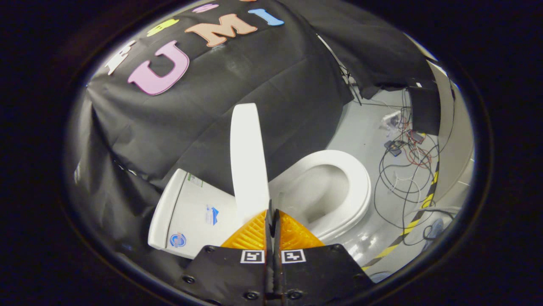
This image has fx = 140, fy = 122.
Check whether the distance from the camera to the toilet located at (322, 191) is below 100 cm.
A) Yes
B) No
A)

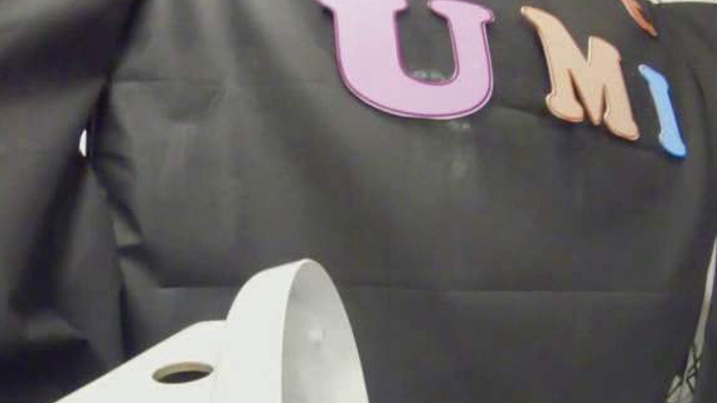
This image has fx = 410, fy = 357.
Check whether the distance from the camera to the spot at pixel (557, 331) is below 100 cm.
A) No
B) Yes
B)

